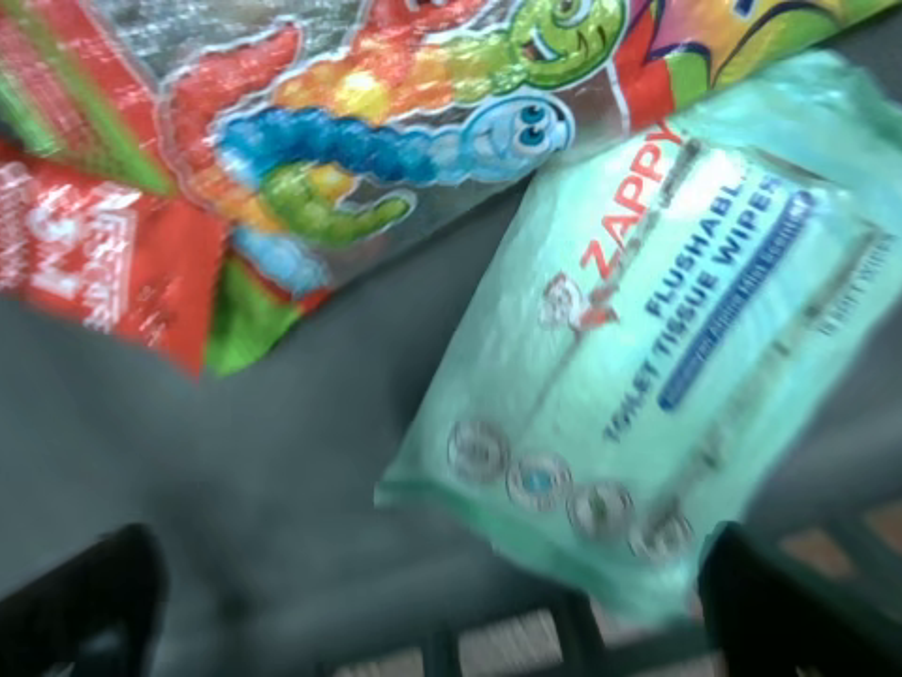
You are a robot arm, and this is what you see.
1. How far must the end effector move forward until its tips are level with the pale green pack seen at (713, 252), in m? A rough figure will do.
0.04 m
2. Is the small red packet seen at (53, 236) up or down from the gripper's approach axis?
up
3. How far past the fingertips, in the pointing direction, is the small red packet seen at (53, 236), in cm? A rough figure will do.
4 cm
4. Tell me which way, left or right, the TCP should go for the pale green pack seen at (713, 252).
right
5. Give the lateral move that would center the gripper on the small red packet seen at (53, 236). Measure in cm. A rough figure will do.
left by 7 cm
